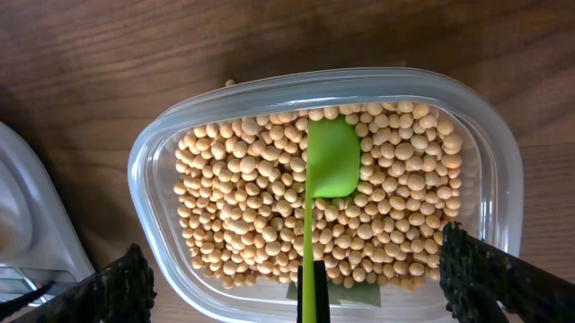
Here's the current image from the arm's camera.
### Camera-wise, the spot at column 402, row 227 or the spot at column 110, row 31, which is closer?
Closer: the spot at column 402, row 227

### The spot at column 280, row 296 nearer to the lens than the spot at column 121, row 35?
yes

### Check if the spot at column 171, row 131 is closer to camera than the spot at column 540, row 237.
yes

### Estimate how far from the lens the spot at column 349, row 244 is.
It's about 0.144 m away.

